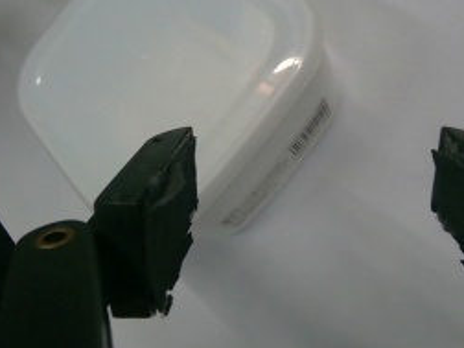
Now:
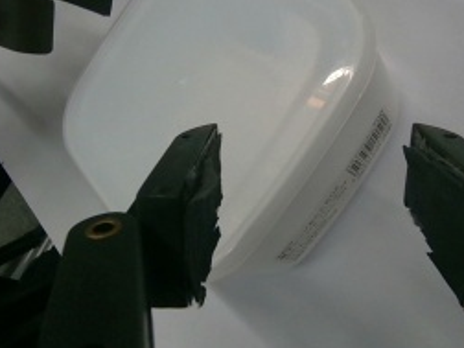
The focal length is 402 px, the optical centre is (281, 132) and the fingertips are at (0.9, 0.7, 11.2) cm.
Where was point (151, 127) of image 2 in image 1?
[110, 98]
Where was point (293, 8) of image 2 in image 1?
[252, 0]
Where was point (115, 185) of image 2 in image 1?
[72, 150]
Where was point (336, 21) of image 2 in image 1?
[289, 16]
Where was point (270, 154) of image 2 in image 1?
[222, 130]
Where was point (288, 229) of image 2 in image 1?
[232, 198]
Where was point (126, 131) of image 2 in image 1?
[84, 100]
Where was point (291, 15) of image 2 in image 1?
[249, 6]
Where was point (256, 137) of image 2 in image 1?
[209, 114]
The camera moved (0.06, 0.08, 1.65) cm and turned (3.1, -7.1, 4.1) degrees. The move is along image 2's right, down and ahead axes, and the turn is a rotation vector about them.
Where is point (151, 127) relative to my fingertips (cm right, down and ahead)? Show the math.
In image 1: (110, 98)
Lens distortion: small
Corrected for the turn = (110, 98) rotated by (-3.1, 7.1, -4.1) degrees = (165, 131)
Shift in x = 165 − 151 = 14 px
Pixels from centre = 165 − 281 = -116 px
Depth = (focal length × move right − pixels from centre × move ahead) / shift = (402 × 0.06 − (-116) × 1.65) / 14 = (24.12 − (-191.4)) / 14 = 215.52 / 14 = 15.4 cm
Right of the camera = (x − centre x) × depth / focal length = (151 − 281) × 15.4 / 402 = -5.0 cm
Down from the camera = (y − centre y) × depth / focal length = (127 − 132) × 15.4 / 402 = -0.2 cm
Offset = (right, down, depth) − fingertips = (-5.0, -0.2, 15.4) − (0.9, 0.7, 11.2) = (-5.9, -0.9, 4.2) cm
Is that point where the fingertips would close? no
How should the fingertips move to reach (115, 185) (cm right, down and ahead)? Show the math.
In image 1: (72, 150)
Lens distortion: small
Corrected for the turn = (72, 150) rotated by (-3.1, 7.1, -4.1) degrees = (133, 183)
Shift in x = 133 − 115 = 18 px
Pixels from centre = 133 − 281 = -148 px
Depth = (focal length × move right − pixels from centre × move ahead) / shift = (402 × 0.06 − (-148) × 1.65) / 18 = (24.12 − (-244.2)) / 18 = 268.32 / 18 = 14.9 cm
Right of the camera = (x − centre x) × depth / focal length = (115 − 281) × 14.9 / 402 = -6.2 cm
Down from the camera = (y − centre y) × depth / focal length = (185 − 132) × 14.9 / 402 = 2.0 cm
Offset = (right, down, depth) − fingertips = (-6.2, 2.0, 14.9) − (0.9, 0.7, 11.2) = (-7.1, 1.3, 3.7) cm
Is that point where the fingertips would close? no
